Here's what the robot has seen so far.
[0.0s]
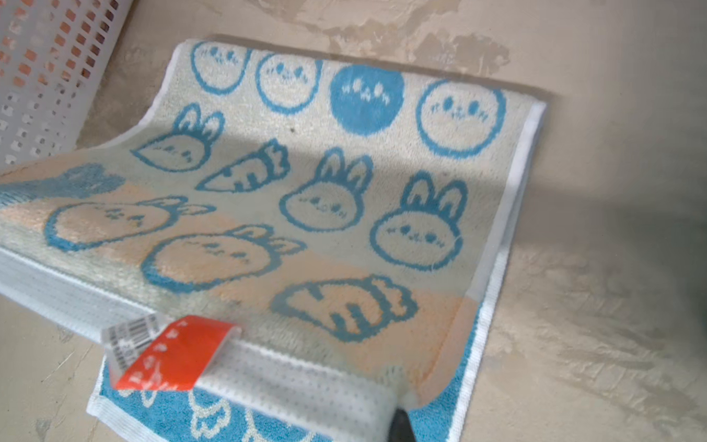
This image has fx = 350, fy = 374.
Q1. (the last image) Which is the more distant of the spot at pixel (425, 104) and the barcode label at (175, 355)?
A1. spot at pixel (425, 104)

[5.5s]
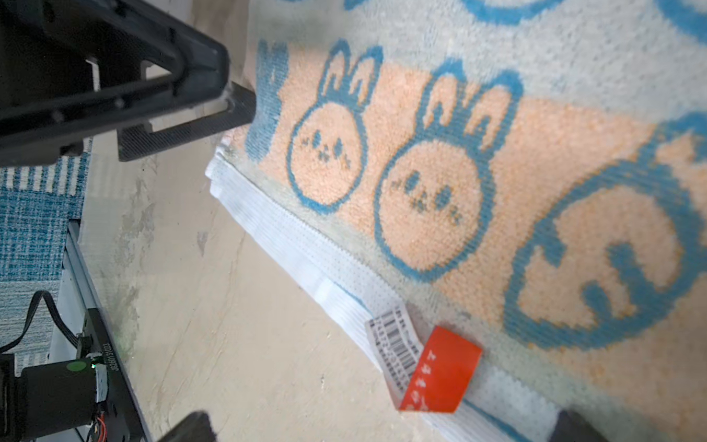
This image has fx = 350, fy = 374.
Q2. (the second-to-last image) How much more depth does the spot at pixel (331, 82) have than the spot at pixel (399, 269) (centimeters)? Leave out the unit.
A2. 7.2

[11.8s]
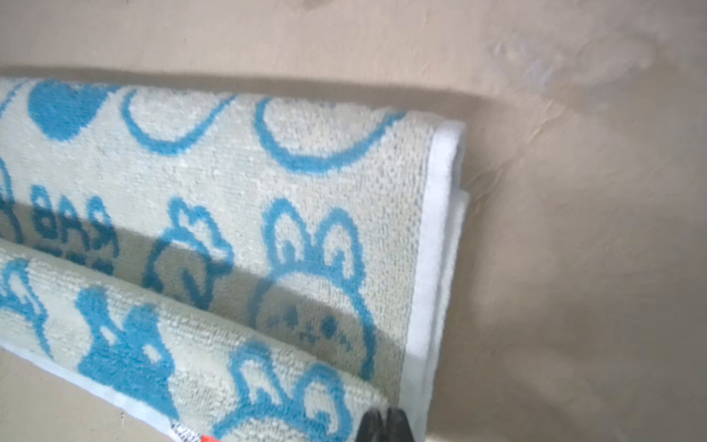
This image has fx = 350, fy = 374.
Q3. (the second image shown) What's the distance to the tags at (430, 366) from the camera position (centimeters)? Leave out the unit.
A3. 10.6

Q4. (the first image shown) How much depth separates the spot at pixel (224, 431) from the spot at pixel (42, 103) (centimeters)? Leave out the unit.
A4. 7.5

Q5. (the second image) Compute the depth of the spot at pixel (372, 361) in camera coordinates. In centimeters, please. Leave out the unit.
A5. 14.2

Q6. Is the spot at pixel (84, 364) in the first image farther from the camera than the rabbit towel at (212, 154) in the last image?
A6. yes

